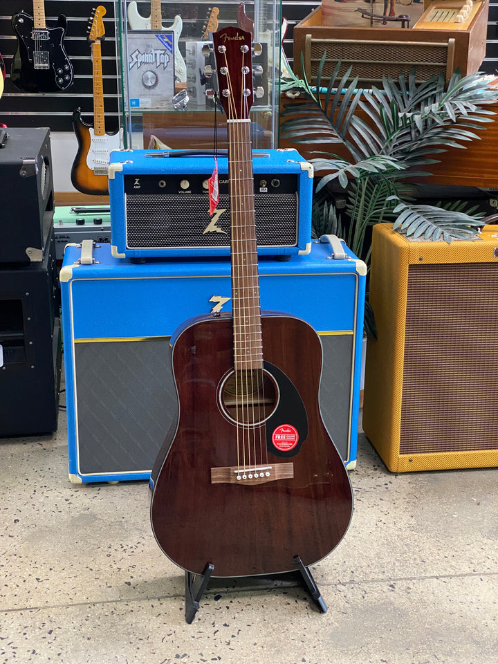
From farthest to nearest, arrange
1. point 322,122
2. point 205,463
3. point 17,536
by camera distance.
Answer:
point 322,122 → point 17,536 → point 205,463

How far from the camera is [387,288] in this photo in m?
2.28

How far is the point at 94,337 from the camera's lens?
2.14 m

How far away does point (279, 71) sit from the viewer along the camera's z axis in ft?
7.57

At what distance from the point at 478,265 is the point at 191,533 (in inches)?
44.7

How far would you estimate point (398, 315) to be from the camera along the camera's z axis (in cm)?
219

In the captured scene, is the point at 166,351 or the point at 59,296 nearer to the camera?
the point at 166,351

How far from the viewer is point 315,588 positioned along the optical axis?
1.77 m

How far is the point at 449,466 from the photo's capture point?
2354 millimetres

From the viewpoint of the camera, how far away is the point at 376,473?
237 centimetres

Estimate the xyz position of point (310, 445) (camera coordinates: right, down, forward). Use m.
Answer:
(0.14, 0.26, 1.71)

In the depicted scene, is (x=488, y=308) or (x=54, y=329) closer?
(x=488, y=308)

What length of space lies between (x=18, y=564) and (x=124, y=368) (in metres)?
0.60

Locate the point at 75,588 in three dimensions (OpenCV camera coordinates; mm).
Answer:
(-422, 625, 1834)

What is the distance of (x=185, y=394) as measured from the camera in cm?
165

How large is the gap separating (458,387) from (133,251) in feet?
3.43

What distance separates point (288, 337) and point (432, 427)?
2.65ft

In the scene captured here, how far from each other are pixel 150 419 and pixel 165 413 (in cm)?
5

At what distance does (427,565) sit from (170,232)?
1120 mm

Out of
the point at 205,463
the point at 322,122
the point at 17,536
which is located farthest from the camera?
the point at 322,122

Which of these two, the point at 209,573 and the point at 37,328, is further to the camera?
the point at 37,328

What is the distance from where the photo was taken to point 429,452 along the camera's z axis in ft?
7.63

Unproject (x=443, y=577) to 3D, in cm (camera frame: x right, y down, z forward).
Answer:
(49, 62, 189)
